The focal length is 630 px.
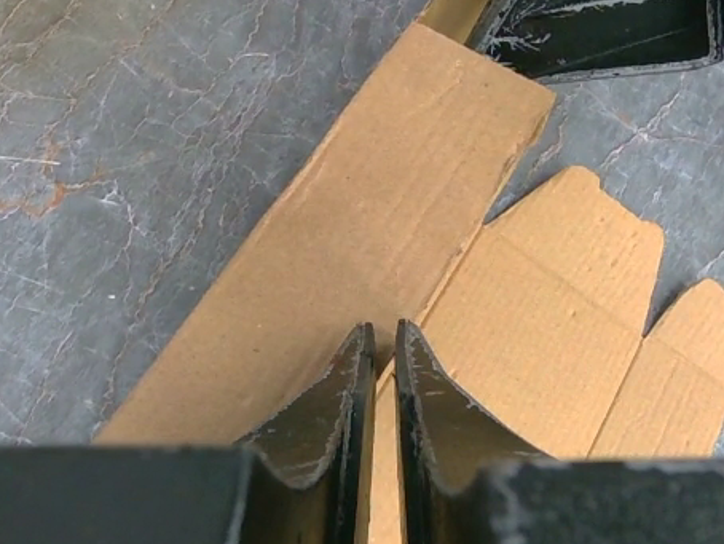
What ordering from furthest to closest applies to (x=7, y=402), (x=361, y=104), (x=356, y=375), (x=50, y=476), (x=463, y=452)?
(x=7, y=402) → (x=361, y=104) → (x=356, y=375) → (x=463, y=452) → (x=50, y=476)

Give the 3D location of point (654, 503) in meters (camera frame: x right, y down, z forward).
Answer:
(0.015, 0.012, 0.032)

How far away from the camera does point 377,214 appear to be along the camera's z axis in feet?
0.544

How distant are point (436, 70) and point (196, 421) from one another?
11.6cm

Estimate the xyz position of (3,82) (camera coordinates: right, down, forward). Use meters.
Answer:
(-0.141, -0.075, 0.250)

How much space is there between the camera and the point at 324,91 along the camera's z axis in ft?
0.901

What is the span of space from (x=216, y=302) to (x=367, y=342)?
0.044 meters

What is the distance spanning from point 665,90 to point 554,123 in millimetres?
70

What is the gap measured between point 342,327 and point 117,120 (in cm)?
15.6

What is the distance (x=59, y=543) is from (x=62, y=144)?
24.9 centimetres

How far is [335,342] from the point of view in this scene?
155 mm

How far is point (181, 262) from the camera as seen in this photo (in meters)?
0.249

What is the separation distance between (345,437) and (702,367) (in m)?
0.249

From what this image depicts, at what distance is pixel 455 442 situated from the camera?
0.081 m

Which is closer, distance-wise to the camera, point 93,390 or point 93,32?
point 93,390

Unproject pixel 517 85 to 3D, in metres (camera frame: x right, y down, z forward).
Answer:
(0.045, -0.054, 0.178)

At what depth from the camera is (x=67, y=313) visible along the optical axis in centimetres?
23.8

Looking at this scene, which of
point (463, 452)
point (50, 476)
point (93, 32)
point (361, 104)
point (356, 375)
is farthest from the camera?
point (93, 32)

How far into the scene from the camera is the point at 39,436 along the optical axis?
0.747 ft

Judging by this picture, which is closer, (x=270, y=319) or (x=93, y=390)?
(x=270, y=319)

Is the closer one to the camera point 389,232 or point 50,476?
point 50,476

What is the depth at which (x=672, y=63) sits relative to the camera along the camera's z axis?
178 mm

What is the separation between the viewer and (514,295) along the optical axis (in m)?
0.267
